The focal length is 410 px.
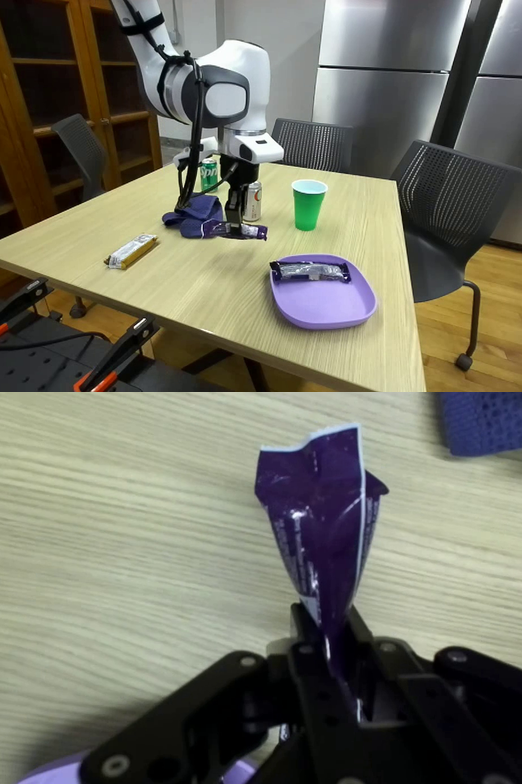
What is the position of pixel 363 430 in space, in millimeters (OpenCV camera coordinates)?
(52, -80, 213)

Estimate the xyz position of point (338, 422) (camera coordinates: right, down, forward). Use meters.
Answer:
(0.040, -0.084, 0.212)

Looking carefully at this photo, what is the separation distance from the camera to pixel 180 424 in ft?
0.684

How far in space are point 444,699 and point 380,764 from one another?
0.023 m

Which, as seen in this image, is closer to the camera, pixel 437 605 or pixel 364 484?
pixel 364 484

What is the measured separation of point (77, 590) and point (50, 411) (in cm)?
9.4

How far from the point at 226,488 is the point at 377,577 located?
9.8cm

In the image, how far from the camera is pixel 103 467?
0.213 m

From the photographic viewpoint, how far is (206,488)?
0.716 feet

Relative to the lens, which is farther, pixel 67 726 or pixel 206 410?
pixel 67 726

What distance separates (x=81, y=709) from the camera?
0.831 feet

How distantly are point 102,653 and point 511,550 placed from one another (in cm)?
24.0

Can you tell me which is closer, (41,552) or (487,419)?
(487,419)

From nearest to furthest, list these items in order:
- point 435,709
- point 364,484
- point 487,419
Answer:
point 435,709 < point 364,484 < point 487,419

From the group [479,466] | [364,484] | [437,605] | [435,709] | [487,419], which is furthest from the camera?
[437,605]

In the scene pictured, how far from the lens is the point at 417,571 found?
0.236 meters

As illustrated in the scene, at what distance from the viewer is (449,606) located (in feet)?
0.797

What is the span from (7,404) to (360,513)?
18.5cm

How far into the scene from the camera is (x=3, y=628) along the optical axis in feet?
0.775

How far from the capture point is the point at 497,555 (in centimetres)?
23.5

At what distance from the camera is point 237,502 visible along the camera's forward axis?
221 millimetres

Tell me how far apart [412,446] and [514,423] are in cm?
4.4

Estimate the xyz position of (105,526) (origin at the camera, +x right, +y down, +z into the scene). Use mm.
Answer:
(-84, -34, 222)
